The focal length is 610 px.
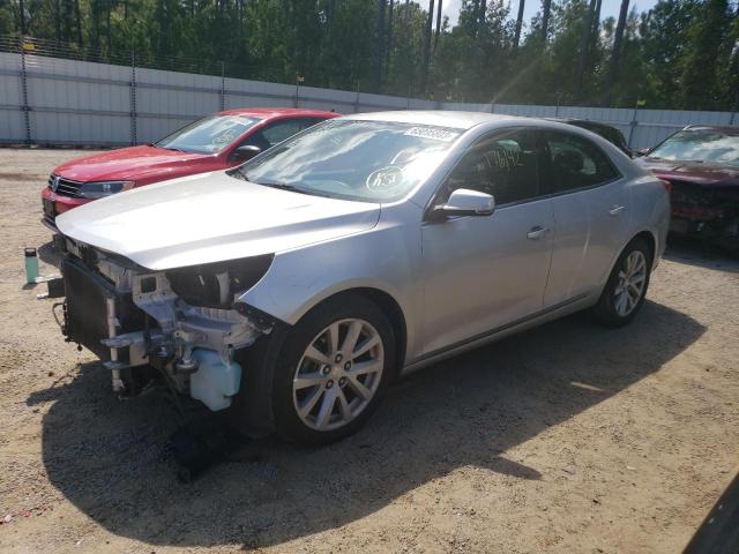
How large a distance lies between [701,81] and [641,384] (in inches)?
1477

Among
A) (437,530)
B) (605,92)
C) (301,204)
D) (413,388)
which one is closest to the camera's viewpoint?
(437,530)

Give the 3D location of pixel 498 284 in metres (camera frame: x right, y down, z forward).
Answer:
(0.79, 0.05, 3.73)

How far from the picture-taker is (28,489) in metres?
2.71

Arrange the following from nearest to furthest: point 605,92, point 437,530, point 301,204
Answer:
point 437,530
point 301,204
point 605,92

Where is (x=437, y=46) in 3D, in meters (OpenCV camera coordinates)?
(5.93, -20.22, 53.16)

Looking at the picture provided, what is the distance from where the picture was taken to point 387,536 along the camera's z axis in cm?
254

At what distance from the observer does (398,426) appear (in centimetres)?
343

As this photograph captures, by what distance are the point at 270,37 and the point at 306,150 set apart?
3987 cm

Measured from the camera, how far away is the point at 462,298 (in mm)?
3518

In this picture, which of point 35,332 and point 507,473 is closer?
point 507,473

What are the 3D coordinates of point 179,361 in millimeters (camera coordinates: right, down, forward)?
(-877, 392, 2795)

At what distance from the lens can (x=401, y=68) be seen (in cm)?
5084

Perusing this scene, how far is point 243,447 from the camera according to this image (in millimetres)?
3127

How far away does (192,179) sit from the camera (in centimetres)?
417

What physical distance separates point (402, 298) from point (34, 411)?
2134 millimetres

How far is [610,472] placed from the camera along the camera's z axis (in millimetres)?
3117

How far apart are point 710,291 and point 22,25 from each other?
53564 mm

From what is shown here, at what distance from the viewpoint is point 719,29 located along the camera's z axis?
3431 cm

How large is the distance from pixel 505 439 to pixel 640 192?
273 centimetres

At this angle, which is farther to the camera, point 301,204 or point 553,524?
point 301,204

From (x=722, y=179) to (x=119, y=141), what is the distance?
58.6 ft
